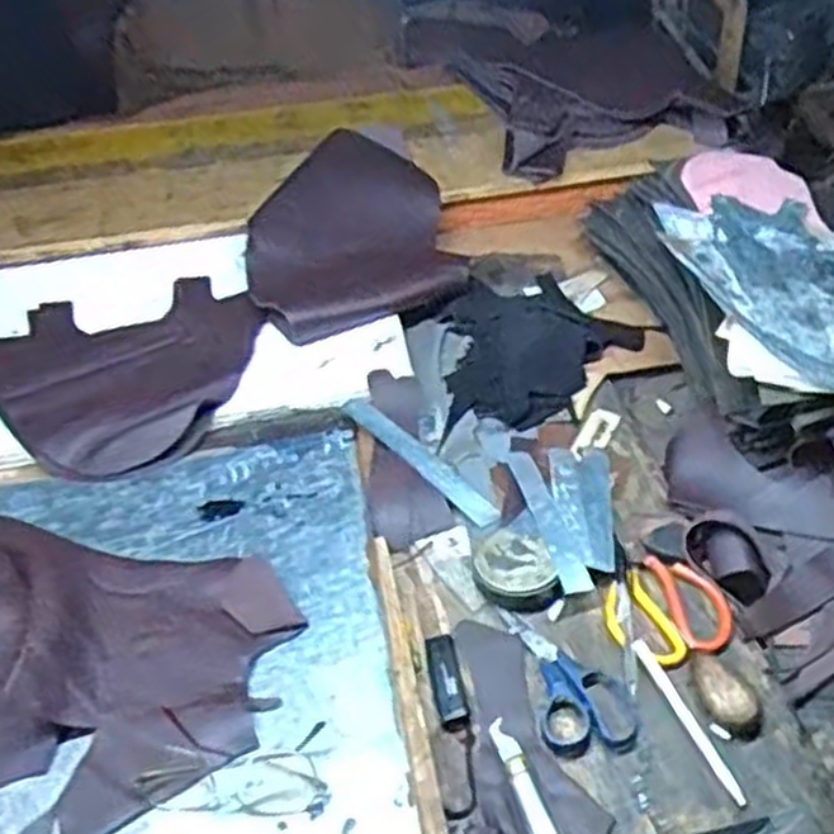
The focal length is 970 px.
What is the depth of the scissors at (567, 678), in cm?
75.8
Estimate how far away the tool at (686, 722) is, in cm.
72.3
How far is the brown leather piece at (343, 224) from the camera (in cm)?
111.5
